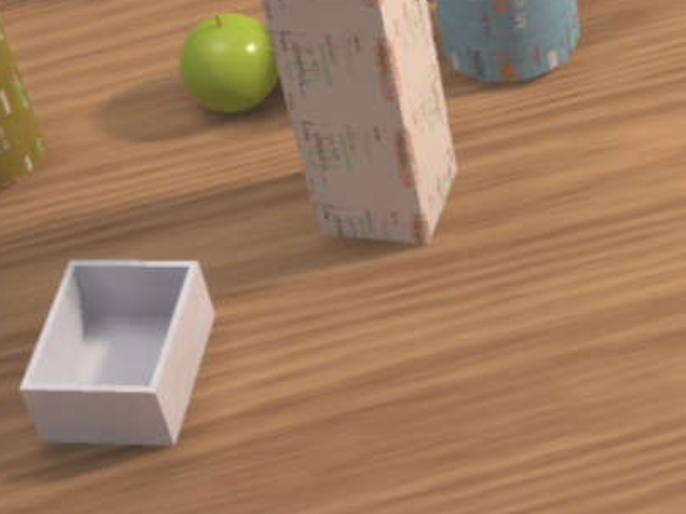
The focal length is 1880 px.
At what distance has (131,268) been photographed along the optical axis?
3.526ft

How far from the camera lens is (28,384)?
3.349 feet

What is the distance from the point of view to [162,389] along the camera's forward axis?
101.0 cm

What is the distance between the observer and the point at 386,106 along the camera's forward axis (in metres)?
1.034

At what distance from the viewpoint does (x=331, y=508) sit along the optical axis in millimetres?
982

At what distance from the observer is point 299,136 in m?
1.074

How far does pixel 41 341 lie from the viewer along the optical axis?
104.2cm
